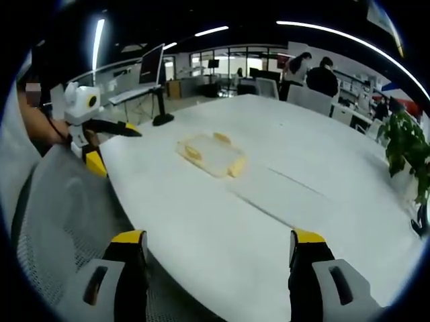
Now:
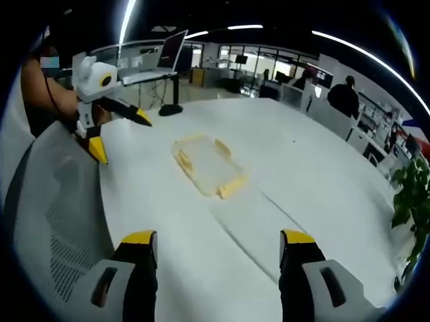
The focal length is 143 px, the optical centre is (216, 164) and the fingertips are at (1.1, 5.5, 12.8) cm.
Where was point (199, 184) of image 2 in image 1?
[209, 170]
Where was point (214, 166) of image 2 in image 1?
[219, 154]
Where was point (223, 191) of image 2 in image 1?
[233, 171]
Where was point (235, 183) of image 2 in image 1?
[240, 163]
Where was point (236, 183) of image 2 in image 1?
[241, 163]
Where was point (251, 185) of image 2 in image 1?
[254, 163]
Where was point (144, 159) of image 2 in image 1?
[151, 162]
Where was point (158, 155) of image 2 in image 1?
[163, 156]
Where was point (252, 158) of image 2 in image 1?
[249, 143]
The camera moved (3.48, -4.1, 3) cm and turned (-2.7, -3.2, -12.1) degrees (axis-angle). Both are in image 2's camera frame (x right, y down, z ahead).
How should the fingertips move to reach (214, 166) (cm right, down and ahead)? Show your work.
Match in image 1: (219, 154)
Lens distortion: small
With the camera's turn undone = (219, 154) rotated by (2.7, 3.2, 12.1) degrees = (230, 149)
Parallax in y = 149 − 166 = -17 px
Pixels from centre = 149 − 164 = -15 px
Depth = (focal length × move down − pixels from centre × move ahead) ÷ parallax = (143 × (-4.1) − (-15) × 3) ÷ (-17) = (-586.3 − (-45)) ÷ (-17) = -541.3 ÷ (-17) = 31.8 cm
Right of the camera = (x − centre x) × depth ÷ focal length = (214 − 216) × 31.8 ÷ 143 = -0.4 cm
Down from the camera = (y − centre y) × depth ÷ focal length = (166 − 164) × 31.8 ÷ 143 = 0.4 cm
From the fingertips = (right, down, depth) − fingertips = (-0.4, 0.4, 31.8) − (1.1, 5.5, 12.8) = (-1.5, -5.1, 19.0) cm
Between the fingers? no
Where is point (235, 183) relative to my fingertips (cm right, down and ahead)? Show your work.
Match in image 1: (240, 163)
Lens distortion: small
With the camera's turn undone = (240, 163) rotated by (2.7, 3.2, 12.1) degrees = (249, 162)
Parallax in y = 162 − 183 = -21 px
Pixels from centre = 162 − 164 = -2 px
Depth = (focal length × move down − pixels from centre × move ahead) ÷ parallax = (143 × (-4.1) − (-2) × 3) ÷ (-21) = (-586.3 − (-6)) ÷ (-21) = -580.3 ÷ (-21) = 27.6 cm
Right of the camera = (x − centre x) × depth ÷ focal length = (235 − 216) × 27.6 ÷ 143 = 3.7 cm
Down from the camera = (y − centre y) × depth ÷ focal length = (183 − 164) × 27.6 ÷ 143 = 3.7 cm
From the fingertips = (right, down, depth) − fingertips = (3.7, 3.7, 27.6) − (1.1, 5.5, 12.8) = (2.6, -1.8, 14.8) cm
Between the fingers? no
